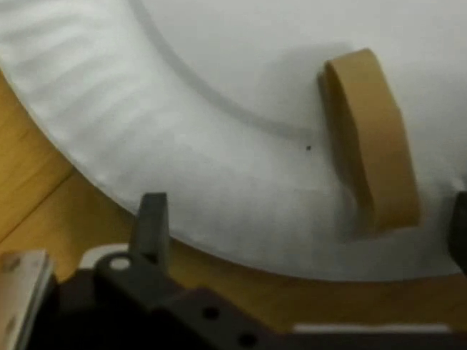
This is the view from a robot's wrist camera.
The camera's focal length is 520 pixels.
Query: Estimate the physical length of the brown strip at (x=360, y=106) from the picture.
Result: ~53 millimetres
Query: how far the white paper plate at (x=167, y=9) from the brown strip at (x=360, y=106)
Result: ~65 millimetres
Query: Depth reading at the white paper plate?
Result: ~161 millimetres
